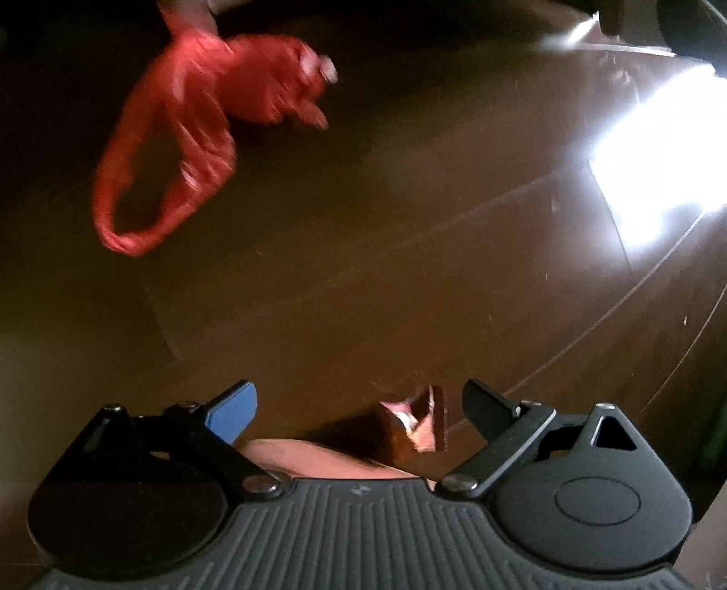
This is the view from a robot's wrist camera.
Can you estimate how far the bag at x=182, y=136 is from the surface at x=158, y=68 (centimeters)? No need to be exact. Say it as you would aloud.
Six centimetres.

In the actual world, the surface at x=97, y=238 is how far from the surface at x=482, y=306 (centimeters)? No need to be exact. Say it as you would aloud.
Thirty-three centimetres.

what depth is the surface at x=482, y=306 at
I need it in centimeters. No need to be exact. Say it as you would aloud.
Twenty-seven centimetres.

